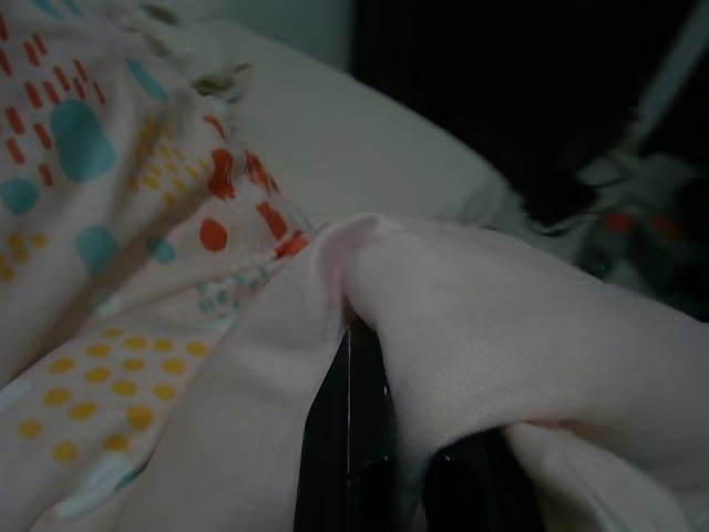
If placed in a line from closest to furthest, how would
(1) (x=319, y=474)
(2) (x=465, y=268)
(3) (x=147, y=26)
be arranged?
(1) (x=319, y=474)
(2) (x=465, y=268)
(3) (x=147, y=26)

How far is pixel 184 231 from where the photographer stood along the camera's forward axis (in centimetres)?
18.8

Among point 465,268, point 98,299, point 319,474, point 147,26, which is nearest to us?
point 319,474

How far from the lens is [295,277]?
0.388 feet

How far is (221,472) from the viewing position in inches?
3.66

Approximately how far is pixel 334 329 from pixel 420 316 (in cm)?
3.1

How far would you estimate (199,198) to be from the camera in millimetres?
200

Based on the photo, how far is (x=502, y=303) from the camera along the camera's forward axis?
0.269 feet

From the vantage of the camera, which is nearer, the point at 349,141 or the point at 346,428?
the point at 346,428

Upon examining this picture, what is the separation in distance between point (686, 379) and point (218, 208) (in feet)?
0.590

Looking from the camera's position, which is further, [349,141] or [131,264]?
[349,141]

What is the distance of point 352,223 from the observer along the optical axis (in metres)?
0.122

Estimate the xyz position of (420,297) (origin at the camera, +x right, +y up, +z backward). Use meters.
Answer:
(0.013, -0.007, -0.087)

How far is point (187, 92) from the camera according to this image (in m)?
0.228

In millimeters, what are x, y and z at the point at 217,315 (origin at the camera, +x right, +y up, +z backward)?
(-52, -22, -174)

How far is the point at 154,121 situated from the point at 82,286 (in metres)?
0.084

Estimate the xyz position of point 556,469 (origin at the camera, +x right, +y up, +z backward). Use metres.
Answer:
(0.028, -0.029, -0.062)

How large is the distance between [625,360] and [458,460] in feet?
0.110

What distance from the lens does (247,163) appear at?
23.7 centimetres

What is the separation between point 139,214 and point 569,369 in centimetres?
15.7

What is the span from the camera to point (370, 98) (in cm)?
93.0
